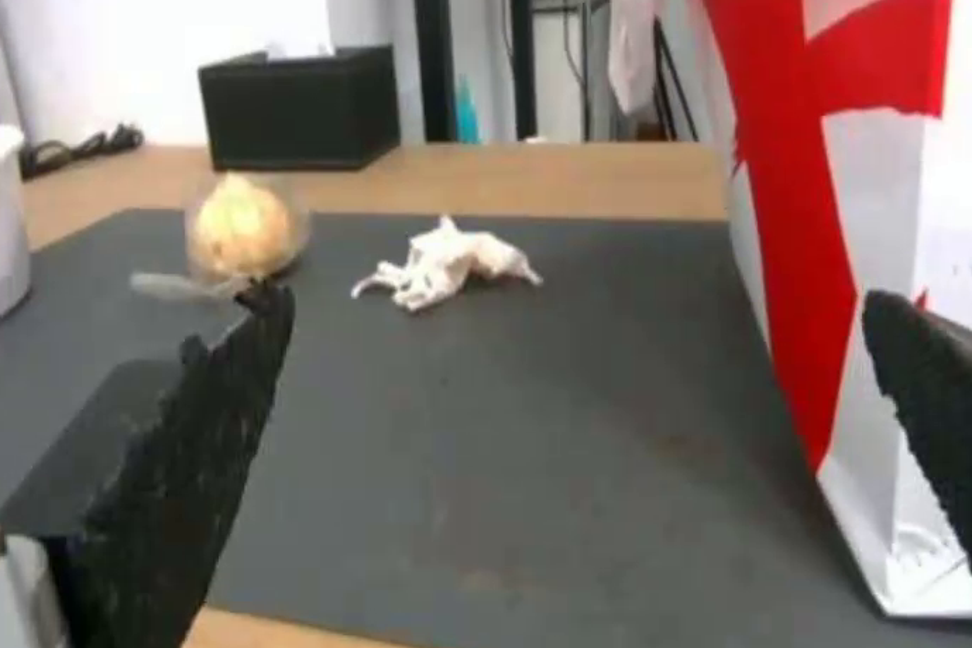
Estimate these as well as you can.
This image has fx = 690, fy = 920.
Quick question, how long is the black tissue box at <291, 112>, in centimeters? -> I make the black tissue box at <291, 112> about 23 cm.
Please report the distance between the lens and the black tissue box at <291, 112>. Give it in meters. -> 0.80 m from the camera.
